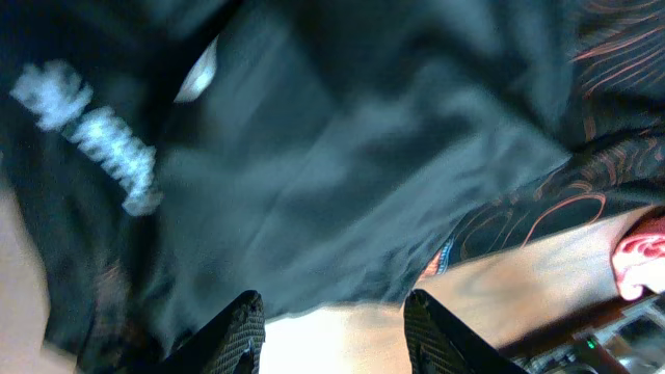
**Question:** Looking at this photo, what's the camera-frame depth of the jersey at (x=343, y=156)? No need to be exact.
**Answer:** Roughly 6in from the viewpoint.

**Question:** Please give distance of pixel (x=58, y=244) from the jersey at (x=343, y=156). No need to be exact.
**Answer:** It comes to 5in.

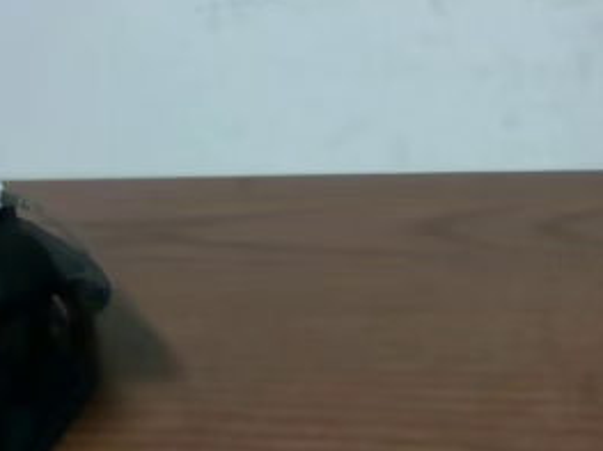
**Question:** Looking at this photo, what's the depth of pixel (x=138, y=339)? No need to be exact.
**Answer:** Roughly 18in from the viewpoint.

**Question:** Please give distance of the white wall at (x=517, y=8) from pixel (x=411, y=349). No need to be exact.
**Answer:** It comes to 11in.

